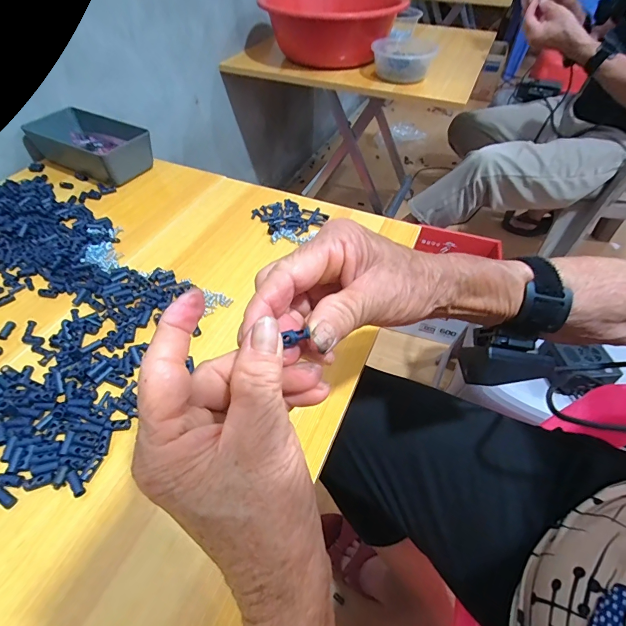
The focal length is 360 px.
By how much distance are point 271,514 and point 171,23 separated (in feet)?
2.98

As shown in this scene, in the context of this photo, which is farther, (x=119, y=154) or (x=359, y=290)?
(x=119, y=154)

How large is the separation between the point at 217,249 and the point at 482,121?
95.1 cm

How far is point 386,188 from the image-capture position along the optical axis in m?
1.49

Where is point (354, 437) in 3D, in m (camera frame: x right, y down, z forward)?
(0.045, 0.136, 0.392)

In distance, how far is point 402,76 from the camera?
77.4 cm

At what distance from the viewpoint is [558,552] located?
0.28 metres

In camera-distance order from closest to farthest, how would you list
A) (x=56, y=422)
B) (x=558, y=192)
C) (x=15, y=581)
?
(x=15, y=581), (x=56, y=422), (x=558, y=192)

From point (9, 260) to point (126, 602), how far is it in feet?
1.27

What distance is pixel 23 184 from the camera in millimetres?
508

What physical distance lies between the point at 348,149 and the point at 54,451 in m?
1.07

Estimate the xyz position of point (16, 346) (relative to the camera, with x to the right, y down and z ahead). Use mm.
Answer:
(-280, 32, 339)

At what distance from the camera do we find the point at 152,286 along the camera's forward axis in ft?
1.27

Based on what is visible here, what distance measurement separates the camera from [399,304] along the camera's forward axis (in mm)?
198

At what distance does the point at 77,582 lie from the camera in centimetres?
22.9

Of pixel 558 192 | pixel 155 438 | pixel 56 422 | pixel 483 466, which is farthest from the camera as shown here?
pixel 558 192

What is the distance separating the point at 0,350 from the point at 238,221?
284mm

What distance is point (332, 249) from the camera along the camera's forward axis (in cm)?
19.7

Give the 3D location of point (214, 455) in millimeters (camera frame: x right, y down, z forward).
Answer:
(-41, 59, 149)

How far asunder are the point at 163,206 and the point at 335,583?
0.68 m

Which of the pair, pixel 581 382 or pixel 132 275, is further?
pixel 581 382

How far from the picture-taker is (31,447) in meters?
0.28

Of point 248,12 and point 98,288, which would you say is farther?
point 248,12
